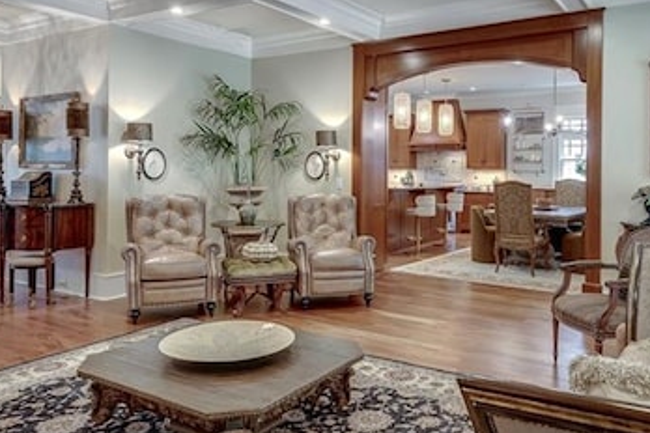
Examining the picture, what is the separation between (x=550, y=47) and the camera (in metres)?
5.21

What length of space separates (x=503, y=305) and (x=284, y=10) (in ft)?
11.4

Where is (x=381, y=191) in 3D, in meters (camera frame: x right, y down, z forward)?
(0.72, -0.33, 6.84)

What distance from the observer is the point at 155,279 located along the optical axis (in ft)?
16.0

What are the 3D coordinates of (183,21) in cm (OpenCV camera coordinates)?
(-153, -215, 608)

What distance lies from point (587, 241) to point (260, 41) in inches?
177

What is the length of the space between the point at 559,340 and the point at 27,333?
157 inches

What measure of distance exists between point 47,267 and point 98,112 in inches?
61.3

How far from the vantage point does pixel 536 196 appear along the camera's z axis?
9.75m

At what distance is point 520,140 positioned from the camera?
415 inches

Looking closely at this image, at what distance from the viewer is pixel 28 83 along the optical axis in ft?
20.7

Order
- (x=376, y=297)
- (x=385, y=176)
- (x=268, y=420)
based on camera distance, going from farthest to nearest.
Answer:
(x=385, y=176) > (x=376, y=297) > (x=268, y=420)

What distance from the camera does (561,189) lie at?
8234mm

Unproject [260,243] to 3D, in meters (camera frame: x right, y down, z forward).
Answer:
(-0.60, 0.24, 5.41)

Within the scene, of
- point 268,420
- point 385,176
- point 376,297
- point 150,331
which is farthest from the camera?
point 385,176

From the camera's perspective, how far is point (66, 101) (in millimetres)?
5884

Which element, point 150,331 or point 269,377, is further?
point 150,331

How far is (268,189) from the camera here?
23.4 feet

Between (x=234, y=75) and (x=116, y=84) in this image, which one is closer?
(x=116, y=84)

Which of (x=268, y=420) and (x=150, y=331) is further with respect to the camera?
(x=150, y=331)

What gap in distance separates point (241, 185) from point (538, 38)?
3775 mm

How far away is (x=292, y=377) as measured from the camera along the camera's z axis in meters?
2.60

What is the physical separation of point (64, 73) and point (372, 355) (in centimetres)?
445
